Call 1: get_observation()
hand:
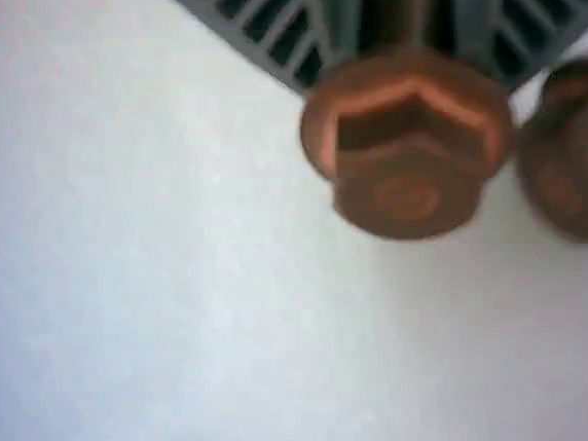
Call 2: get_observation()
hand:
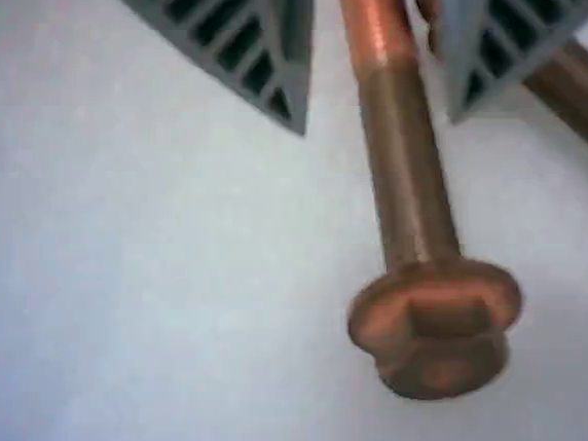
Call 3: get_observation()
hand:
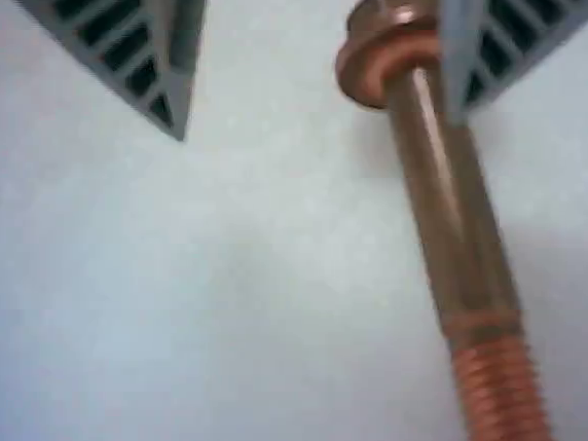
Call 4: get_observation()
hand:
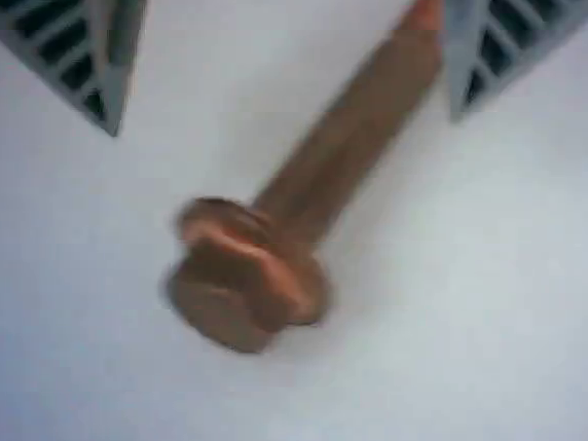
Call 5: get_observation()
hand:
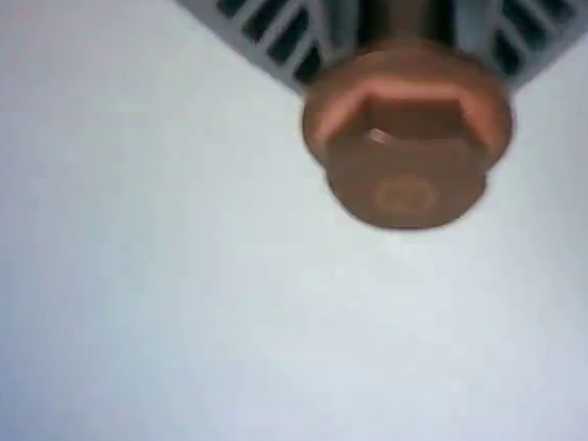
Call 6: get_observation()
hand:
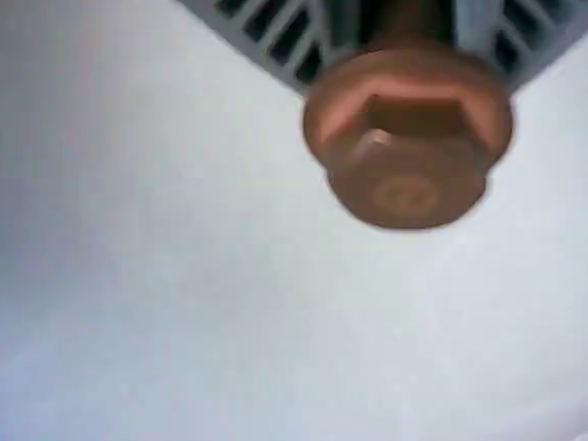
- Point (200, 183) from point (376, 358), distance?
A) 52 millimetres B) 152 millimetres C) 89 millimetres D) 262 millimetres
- B
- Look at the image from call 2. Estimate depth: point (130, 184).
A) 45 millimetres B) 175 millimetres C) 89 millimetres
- B
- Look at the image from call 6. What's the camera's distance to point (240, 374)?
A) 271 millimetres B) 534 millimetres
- A
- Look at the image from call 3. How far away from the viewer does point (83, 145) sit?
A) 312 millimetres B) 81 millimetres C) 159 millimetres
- C
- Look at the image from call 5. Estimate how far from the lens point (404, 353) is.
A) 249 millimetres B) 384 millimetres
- A
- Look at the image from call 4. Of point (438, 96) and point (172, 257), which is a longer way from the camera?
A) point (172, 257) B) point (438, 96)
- A
